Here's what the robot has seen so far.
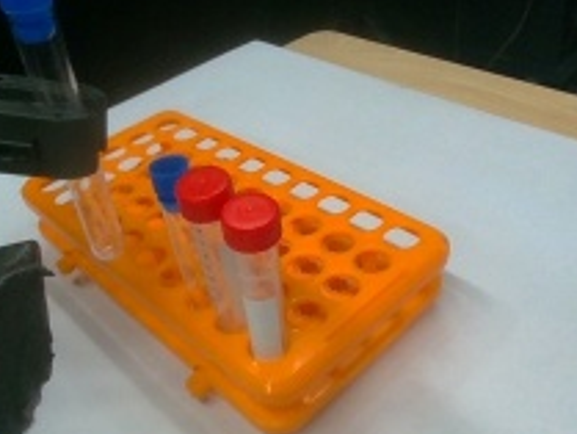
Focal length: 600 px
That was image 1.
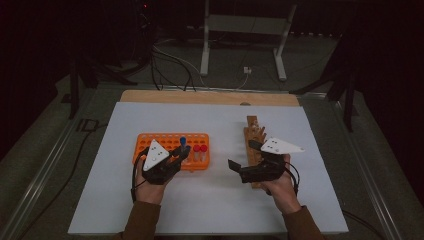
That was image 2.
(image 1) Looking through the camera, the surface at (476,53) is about 1578 millimeters away.
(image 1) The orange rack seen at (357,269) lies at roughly 279 millimeters from the camera.
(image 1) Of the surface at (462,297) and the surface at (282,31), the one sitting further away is the surface at (282,31).
